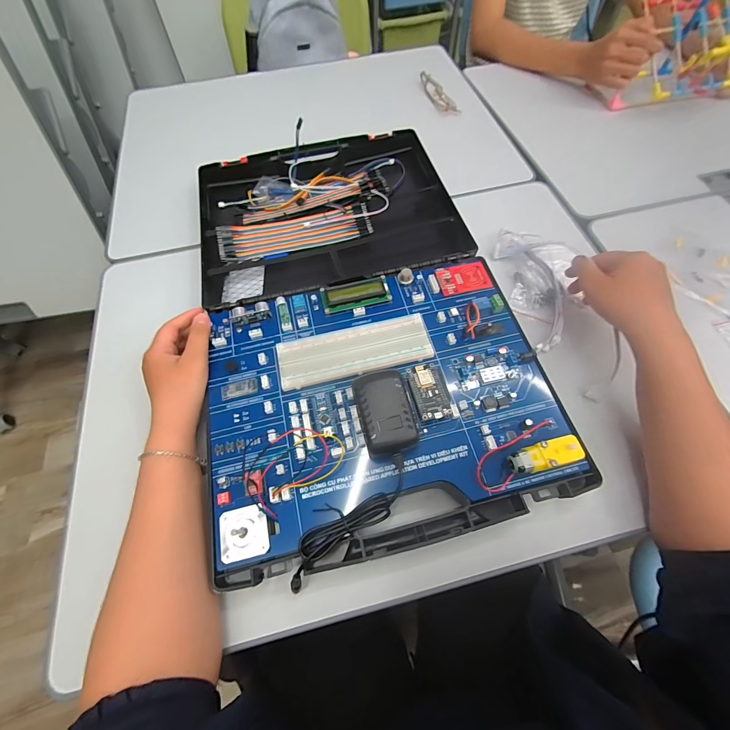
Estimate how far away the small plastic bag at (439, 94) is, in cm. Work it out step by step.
Edges: (421, 72), (455, 113)
Physical size ≈ 10.6 cm
Size in the image = sqrt((455 - 421)^2 + (113 - 72)^2) = 53 px
Focal length ≈ 340 px
Distance = focal length * physical size / size in the image = 340 * 10.6 / 53 = 68.0 cm
